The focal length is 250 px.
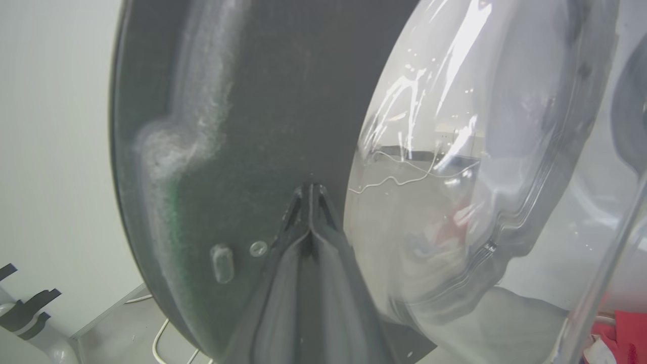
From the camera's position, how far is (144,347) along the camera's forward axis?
0.640 meters

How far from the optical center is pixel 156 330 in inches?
27.14

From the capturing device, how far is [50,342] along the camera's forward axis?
23.61 inches

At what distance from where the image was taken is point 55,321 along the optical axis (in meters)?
0.640

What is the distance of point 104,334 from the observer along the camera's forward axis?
2.268 feet
